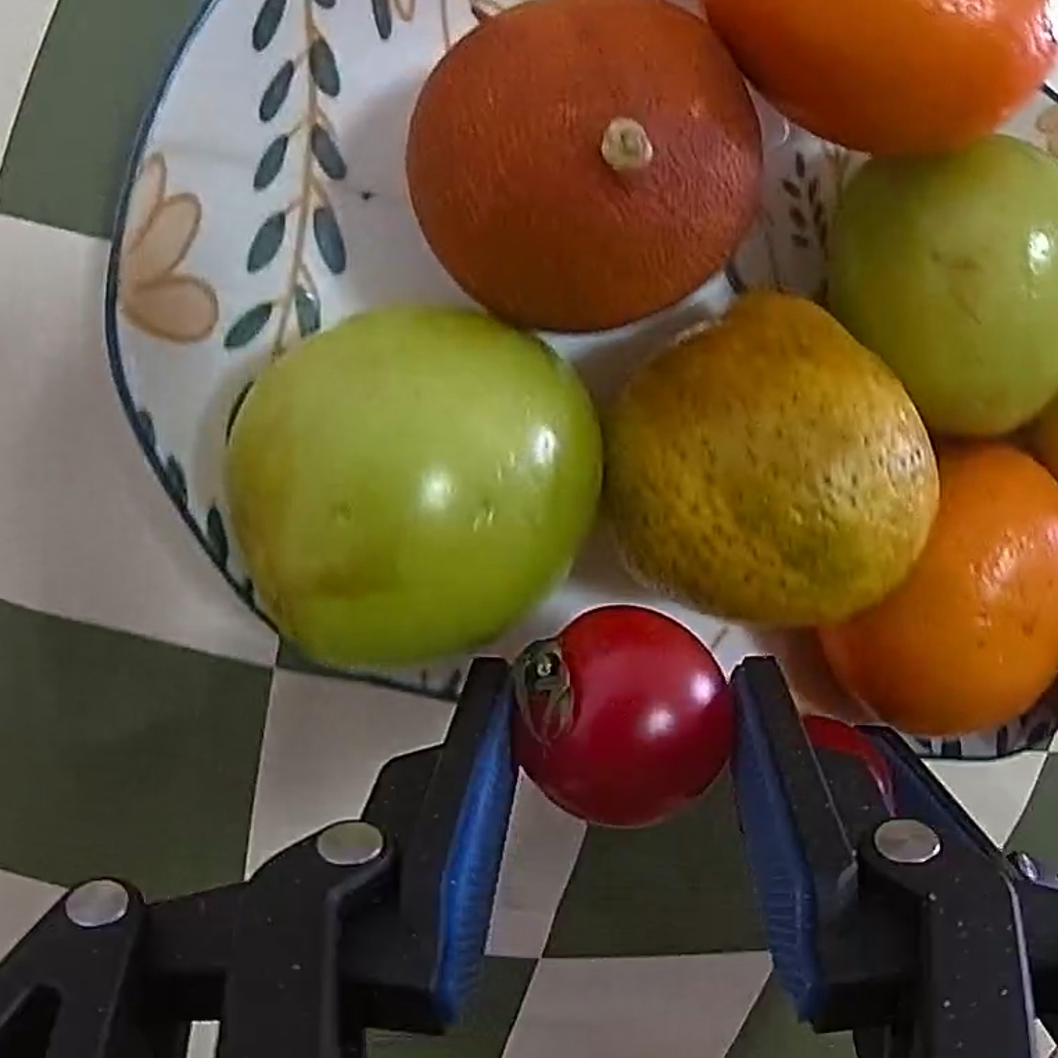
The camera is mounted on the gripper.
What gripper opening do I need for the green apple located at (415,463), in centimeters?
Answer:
Approximately 5.5cm.
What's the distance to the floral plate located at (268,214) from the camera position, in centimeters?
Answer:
Somewhere near 13.5cm.
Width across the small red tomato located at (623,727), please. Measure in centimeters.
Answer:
3.2cm wide.
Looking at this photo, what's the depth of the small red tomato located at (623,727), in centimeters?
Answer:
About 11.6cm.
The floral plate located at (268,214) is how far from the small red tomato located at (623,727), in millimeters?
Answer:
They're about 103mm apart.
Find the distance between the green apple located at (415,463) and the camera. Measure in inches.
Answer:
Depth: 4.3in.
